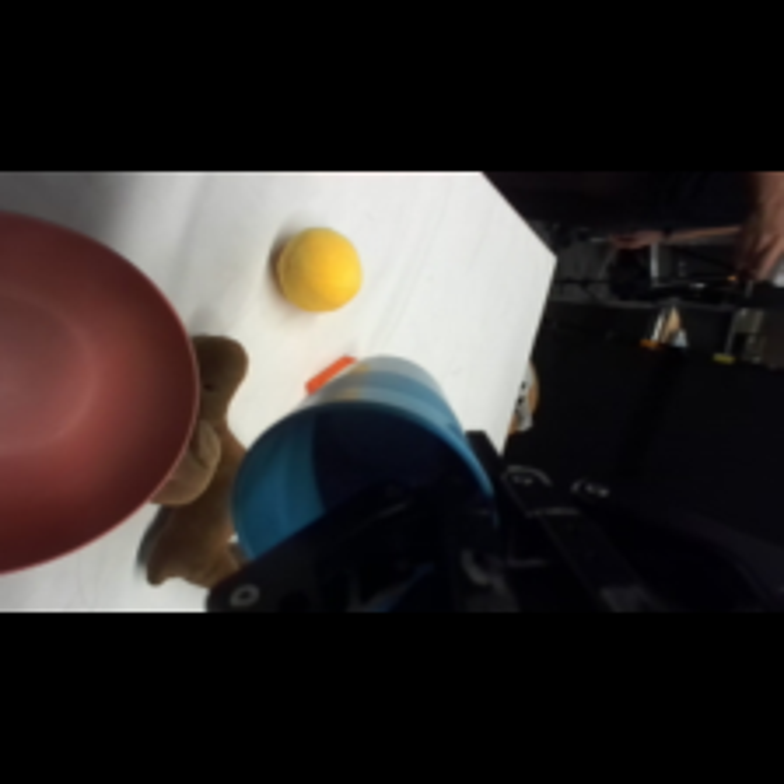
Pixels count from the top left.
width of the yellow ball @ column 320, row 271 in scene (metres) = 0.062
